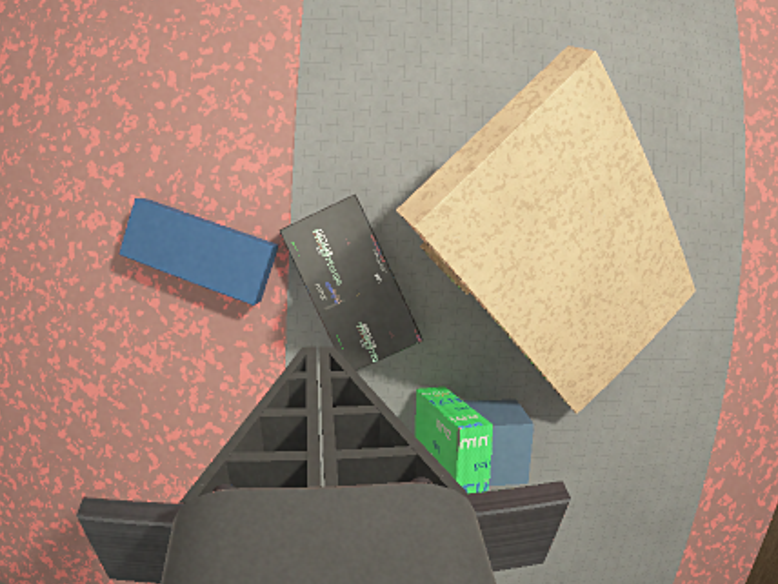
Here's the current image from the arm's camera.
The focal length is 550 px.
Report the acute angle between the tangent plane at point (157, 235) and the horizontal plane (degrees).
0 deg.
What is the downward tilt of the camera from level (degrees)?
82 deg.
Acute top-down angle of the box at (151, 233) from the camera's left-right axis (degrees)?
19 deg.
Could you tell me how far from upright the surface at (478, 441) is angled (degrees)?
75 deg.
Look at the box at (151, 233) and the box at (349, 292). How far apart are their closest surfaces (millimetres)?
8 millimeters.
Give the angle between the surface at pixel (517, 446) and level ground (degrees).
0 deg.
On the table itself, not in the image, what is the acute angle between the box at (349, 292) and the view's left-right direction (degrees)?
65 deg.
